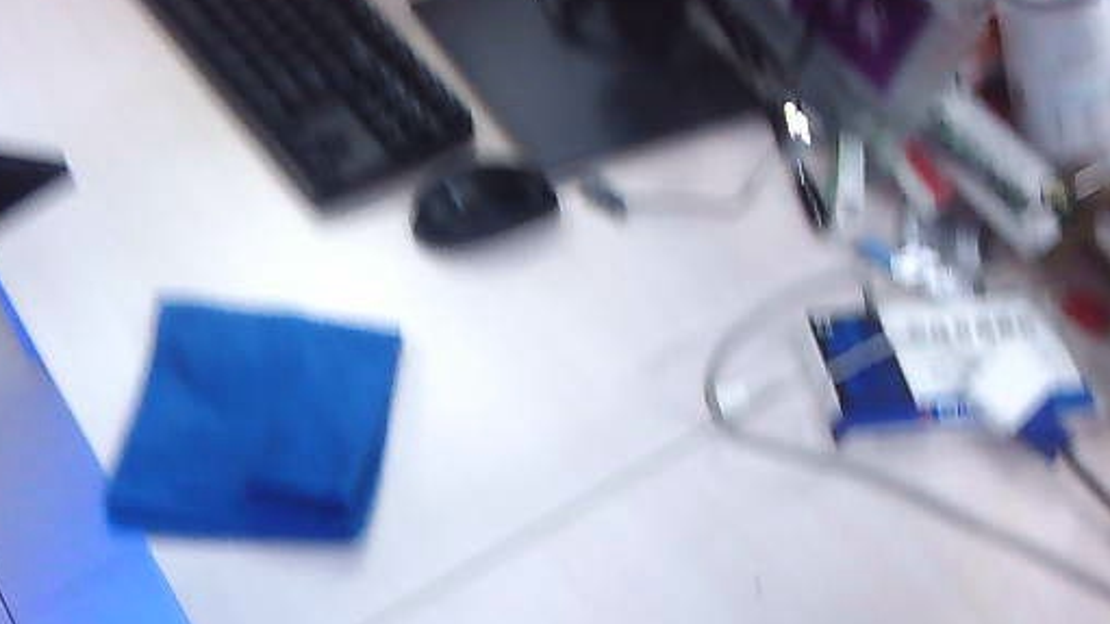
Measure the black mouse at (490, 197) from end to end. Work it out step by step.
Actual span: about 10.6 cm
Edges: (412, 224), (546, 179)
Span in pixels = sqrt((546 - 412)^2 + (224 - 179)^2) = 141 px
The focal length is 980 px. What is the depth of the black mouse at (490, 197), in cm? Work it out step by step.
Distance = focal length * actual span / span in pixels = 980 * 10.6 / 141 = 73.7 cm
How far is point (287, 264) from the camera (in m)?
0.674
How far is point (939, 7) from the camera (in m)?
0.668
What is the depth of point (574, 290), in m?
0.697
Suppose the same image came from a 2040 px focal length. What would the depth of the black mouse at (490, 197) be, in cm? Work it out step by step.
Distance = focal length * actual span / span in pixels = 2040 * 10.6 / 141 = 153.4 cm
